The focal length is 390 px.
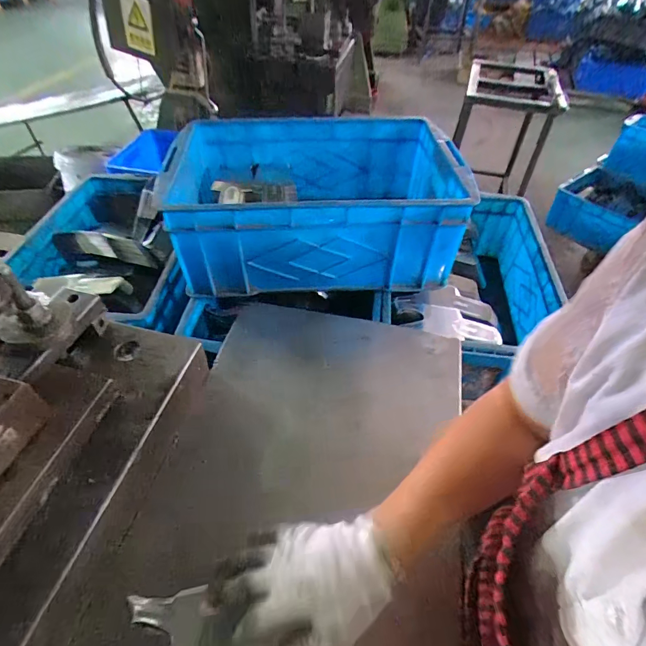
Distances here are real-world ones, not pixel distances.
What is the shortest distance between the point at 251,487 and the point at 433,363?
0.31 meters

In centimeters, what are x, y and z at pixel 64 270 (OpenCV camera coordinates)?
(-53.2, -10.7, 80.1)

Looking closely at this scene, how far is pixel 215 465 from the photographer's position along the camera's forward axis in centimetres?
45.9

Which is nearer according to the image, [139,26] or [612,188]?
[139,26]

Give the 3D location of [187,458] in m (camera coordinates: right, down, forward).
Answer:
(-0.158, 0.158, 0.456)

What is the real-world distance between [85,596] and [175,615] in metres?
0.11

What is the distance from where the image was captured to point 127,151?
1400 mm

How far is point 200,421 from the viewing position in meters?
0.49

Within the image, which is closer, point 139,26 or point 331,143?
point 331,143

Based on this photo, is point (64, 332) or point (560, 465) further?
point (64, 332)

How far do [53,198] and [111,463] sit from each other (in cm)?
208.1

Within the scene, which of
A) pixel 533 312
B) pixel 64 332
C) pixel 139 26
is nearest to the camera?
pixel 64 332

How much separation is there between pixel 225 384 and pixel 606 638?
450mm

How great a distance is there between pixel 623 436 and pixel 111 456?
43.1cm

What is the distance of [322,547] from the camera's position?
316mm

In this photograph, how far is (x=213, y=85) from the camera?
150.6cm

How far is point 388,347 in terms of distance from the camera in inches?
23.46

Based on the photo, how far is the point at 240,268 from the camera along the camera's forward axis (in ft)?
1.98

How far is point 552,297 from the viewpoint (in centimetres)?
68.6

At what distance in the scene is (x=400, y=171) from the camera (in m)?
0.79

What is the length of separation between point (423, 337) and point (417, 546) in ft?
1.12

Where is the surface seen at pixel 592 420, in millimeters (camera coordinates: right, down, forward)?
(154, 56, 222)

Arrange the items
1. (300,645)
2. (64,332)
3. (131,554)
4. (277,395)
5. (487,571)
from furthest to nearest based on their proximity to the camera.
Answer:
(277,395), (64,332), (131,554), (487,571), (300,645)
